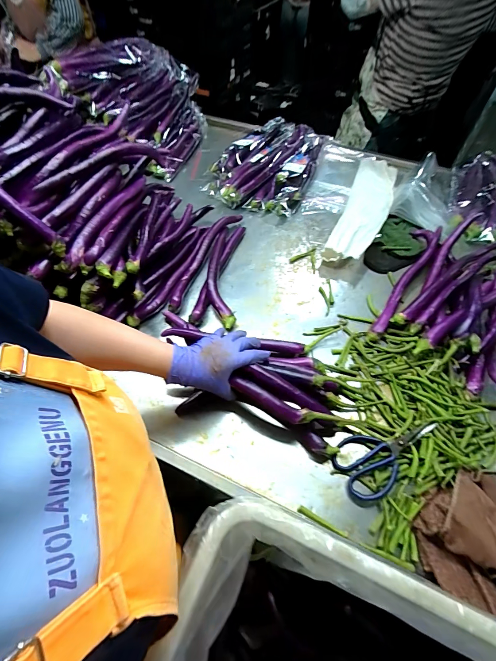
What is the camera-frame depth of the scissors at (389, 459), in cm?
50.7
